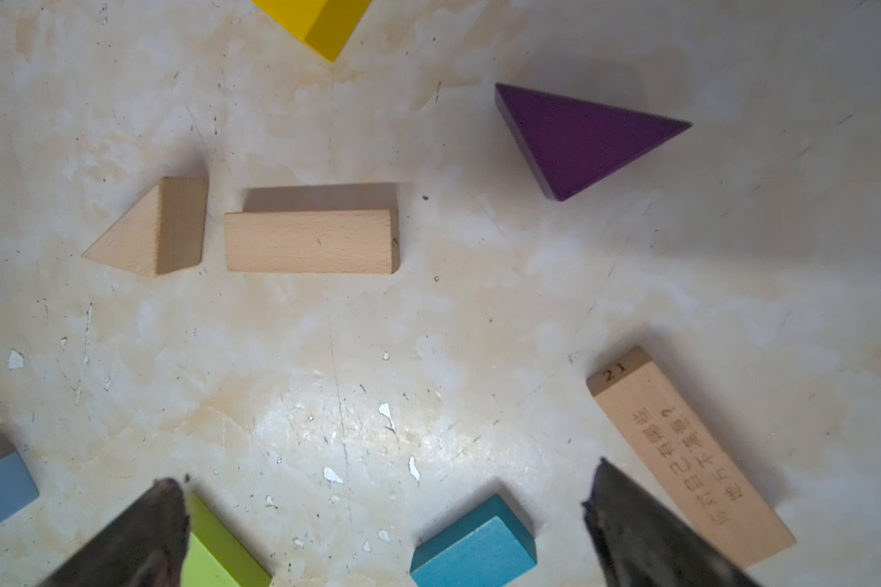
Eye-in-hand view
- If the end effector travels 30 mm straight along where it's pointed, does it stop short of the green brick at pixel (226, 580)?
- Yes
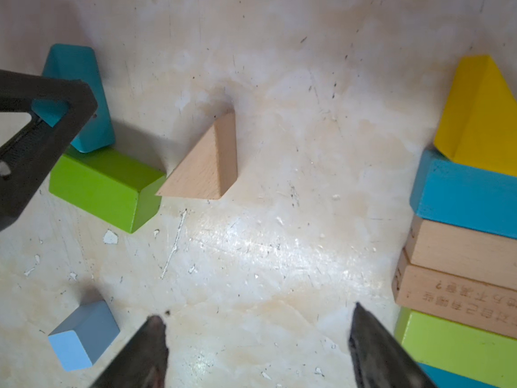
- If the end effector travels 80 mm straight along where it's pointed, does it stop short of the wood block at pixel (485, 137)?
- No
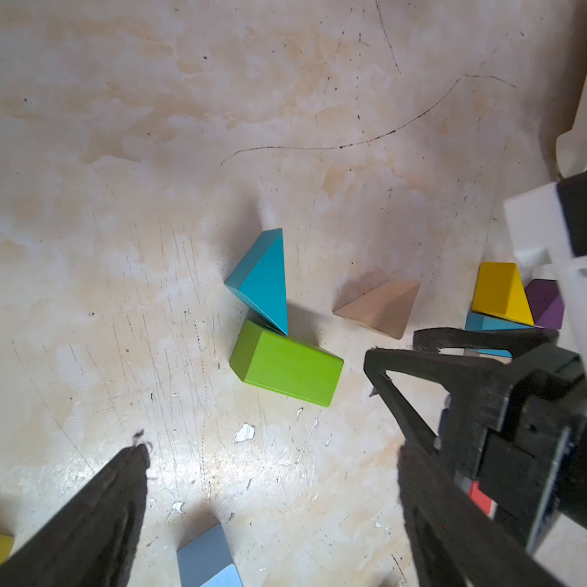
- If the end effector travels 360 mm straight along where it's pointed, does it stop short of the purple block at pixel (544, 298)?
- No
